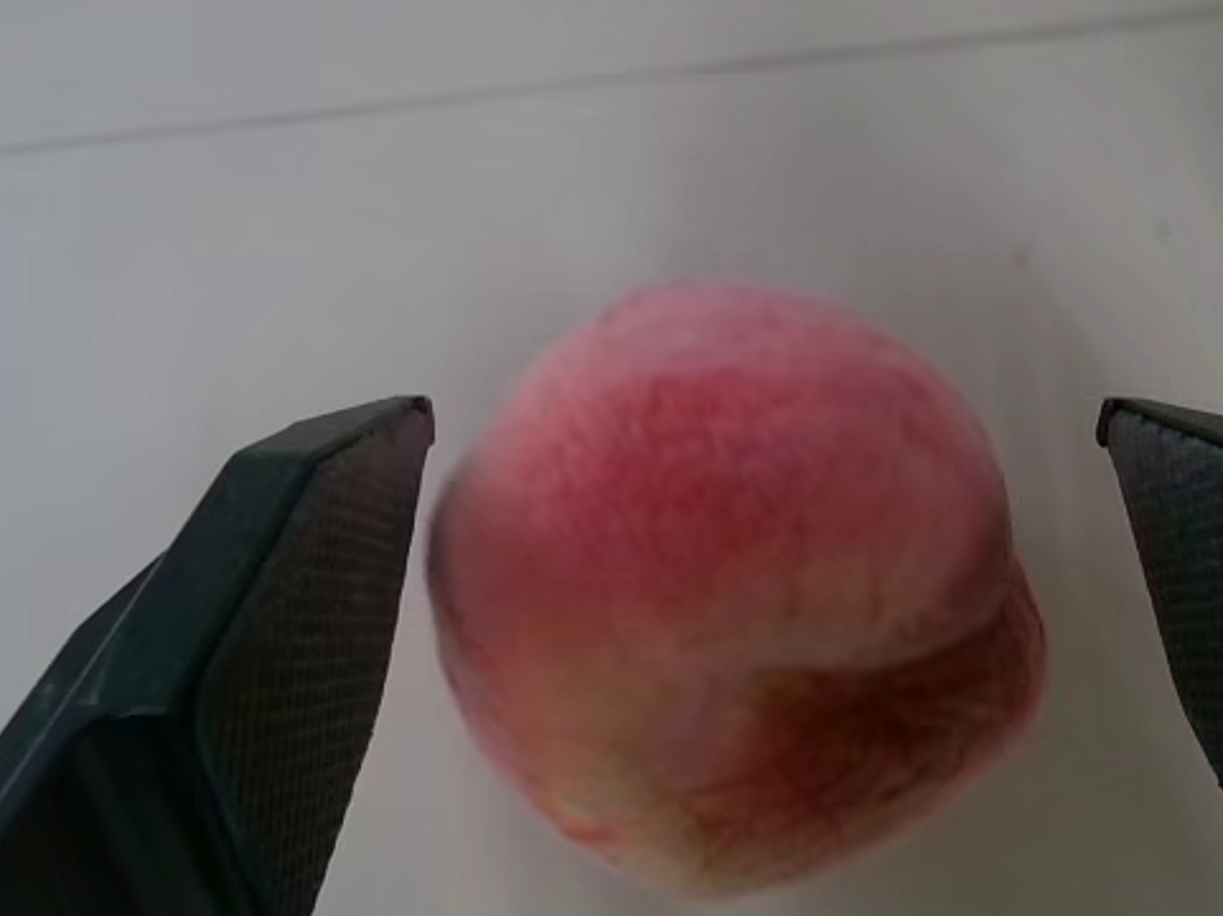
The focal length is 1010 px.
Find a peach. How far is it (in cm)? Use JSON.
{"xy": [738, 624], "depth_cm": 8.2}
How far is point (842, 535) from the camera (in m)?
0.083
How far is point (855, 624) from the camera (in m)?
0.084
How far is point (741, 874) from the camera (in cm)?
8.7
